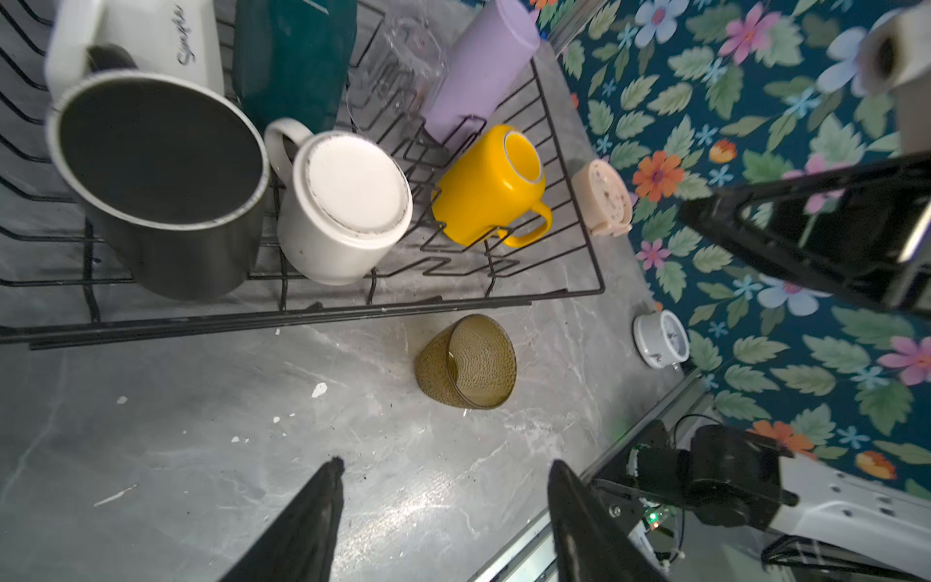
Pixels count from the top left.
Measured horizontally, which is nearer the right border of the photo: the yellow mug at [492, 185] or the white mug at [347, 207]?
the yellow mug

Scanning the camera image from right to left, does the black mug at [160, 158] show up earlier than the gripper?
no

